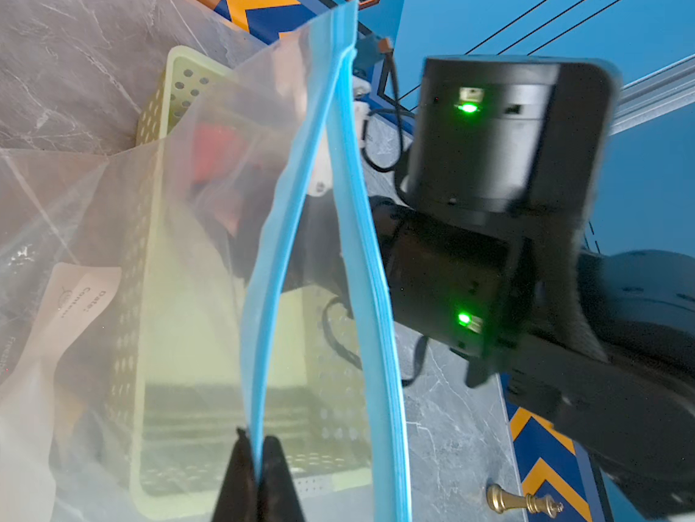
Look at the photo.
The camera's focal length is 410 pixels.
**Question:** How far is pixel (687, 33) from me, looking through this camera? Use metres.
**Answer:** 0.639

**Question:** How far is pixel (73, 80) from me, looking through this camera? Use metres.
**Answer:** 0.295

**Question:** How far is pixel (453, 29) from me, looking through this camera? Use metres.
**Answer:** 0.565

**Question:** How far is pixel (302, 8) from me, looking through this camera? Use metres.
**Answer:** 0.491

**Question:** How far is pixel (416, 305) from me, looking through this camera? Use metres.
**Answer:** 0.207

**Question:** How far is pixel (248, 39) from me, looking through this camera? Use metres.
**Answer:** 0.473

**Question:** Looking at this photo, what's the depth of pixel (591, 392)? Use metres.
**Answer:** 0.163

